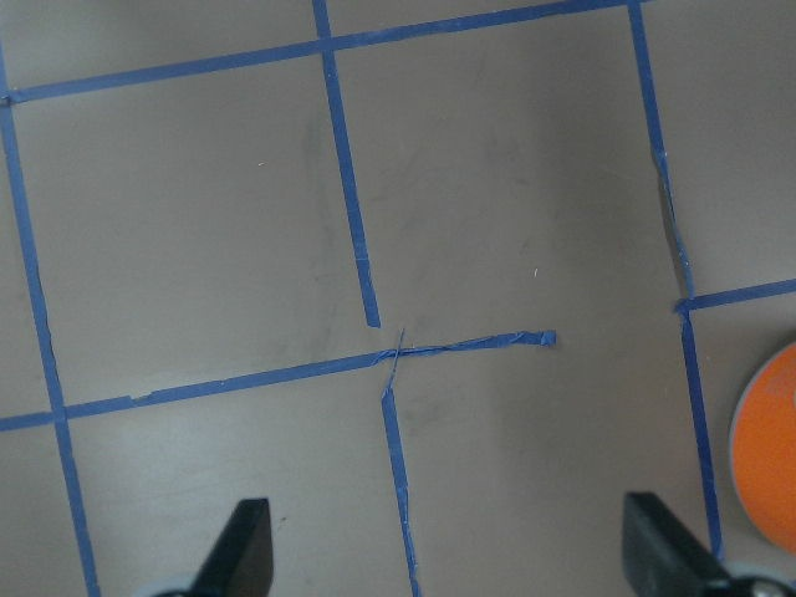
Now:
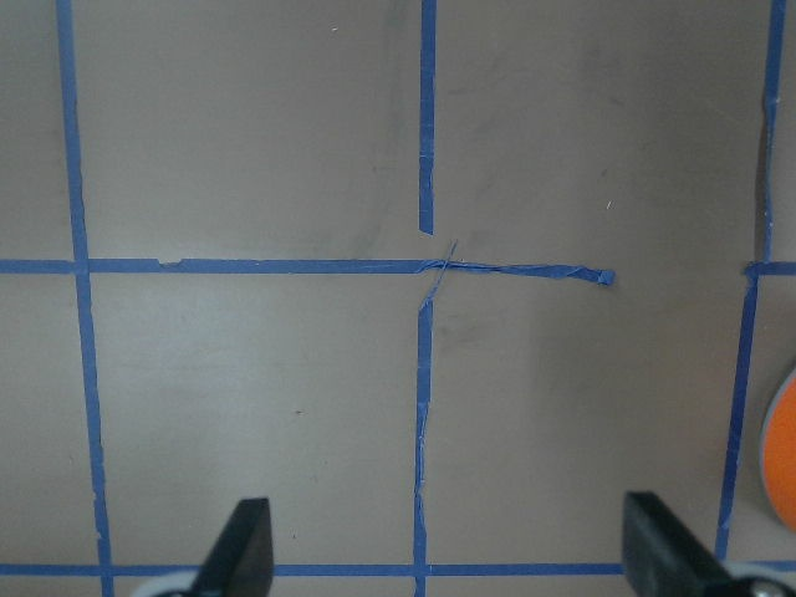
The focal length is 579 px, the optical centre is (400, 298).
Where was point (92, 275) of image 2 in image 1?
[70, 421]
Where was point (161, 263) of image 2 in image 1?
[133, 398]
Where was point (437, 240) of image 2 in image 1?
[385, 332]
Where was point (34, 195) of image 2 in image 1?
[7, 357]
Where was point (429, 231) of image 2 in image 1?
[377, 325]
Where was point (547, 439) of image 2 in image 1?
[527, 502]
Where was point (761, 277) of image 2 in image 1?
[692, 313]
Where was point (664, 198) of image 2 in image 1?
[585, 257]
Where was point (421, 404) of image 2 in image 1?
[399, 490]
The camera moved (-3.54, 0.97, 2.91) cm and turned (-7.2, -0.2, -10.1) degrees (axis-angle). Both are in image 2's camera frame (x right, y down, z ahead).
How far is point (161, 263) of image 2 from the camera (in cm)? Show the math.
Same point in image 1: (133, 398)
Lens distortion: small
With the camera's turn undone = (133, 398) rotated by (7.2, 0.2, 10.1) degrees = (131, 277)
Parallax in x = 131 - 161 = -30 px
Pixels from centre = 131 - 400 = -269 px
Depth = (focal length · move right - pixels from centre · move ahead) / parallax = (579 · (-3.54) - (-269) · 2.91) / (-30) = (-2049.66 - (-782.79)) / (-30) = -1266.87 / (-30) = 42.2 cm
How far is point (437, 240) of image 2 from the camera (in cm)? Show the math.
Same point in image 1: (385, 332)
Lens distortion: small
With the camera's turn undone = (385, 332) rotated by (7.2, 0.2, 10.1) degrees = (388, 257)
Parallax in x = 388 - 437 = -49 px
Pixels from centre = 388 - 400 = -12 px
Depth = (focal length · move right - pixels from centre · move ahead) / parallax = (579 · (-3.54) - (-12) · 2.91) / (-49) = (-2049.66 - (-34.92)) / (-49) = -2014.74 / (-49) = 41.1 cm
